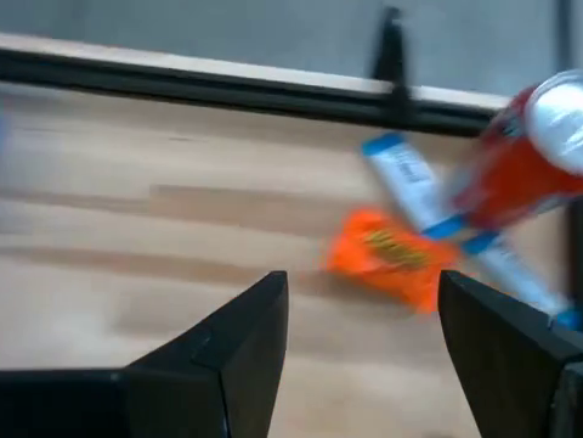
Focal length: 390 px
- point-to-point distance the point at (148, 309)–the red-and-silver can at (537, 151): 27.3 cm
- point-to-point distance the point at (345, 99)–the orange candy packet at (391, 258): 13.3 cm
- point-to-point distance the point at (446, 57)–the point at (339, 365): 128.6 cm
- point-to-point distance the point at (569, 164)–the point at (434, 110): 13.6 cm
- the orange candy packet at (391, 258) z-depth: 27.9 cm
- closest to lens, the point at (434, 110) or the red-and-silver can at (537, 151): the red-and-silver can at (537, 151)
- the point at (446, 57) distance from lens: 127.8 cm
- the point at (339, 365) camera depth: 28.0 cm
